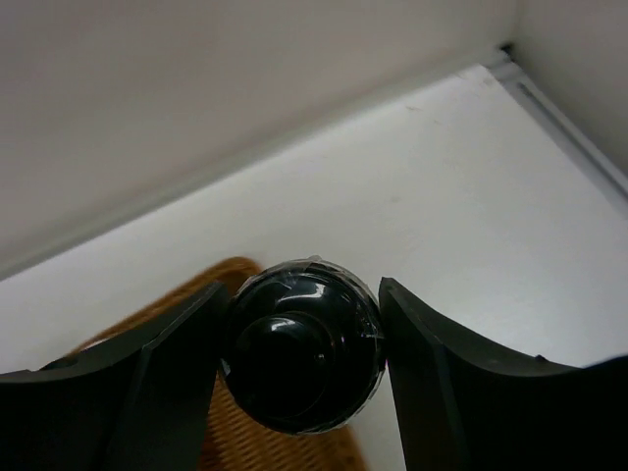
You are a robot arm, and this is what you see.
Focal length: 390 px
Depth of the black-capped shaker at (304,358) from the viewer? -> 10.3 cm
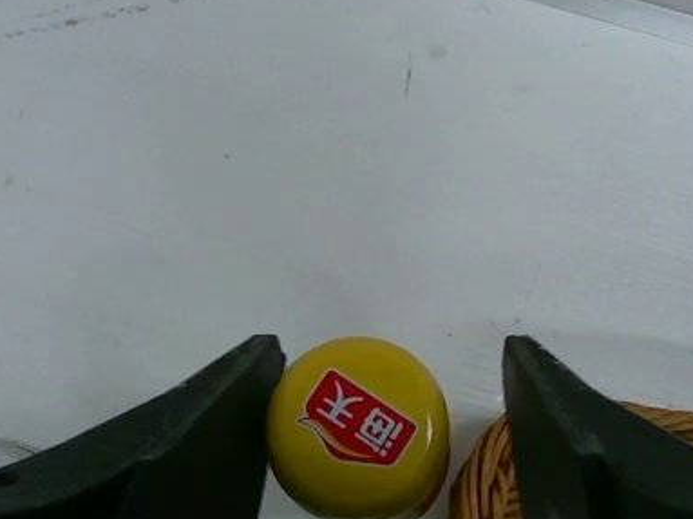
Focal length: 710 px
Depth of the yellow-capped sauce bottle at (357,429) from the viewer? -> 12.4 cm
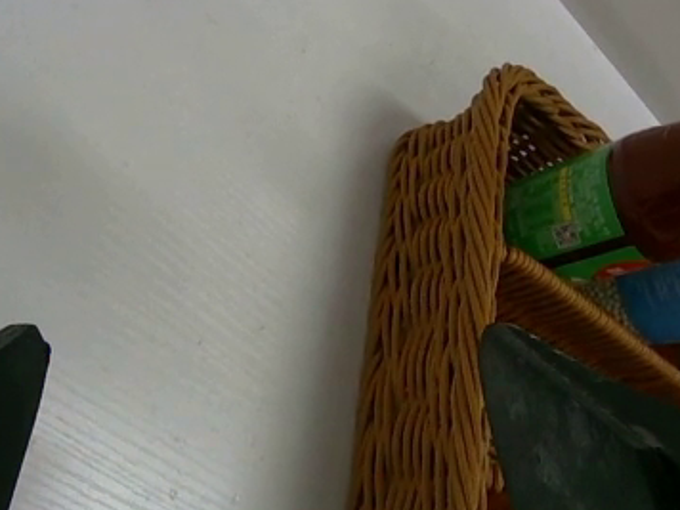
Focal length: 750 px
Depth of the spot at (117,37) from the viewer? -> 26.7 cm
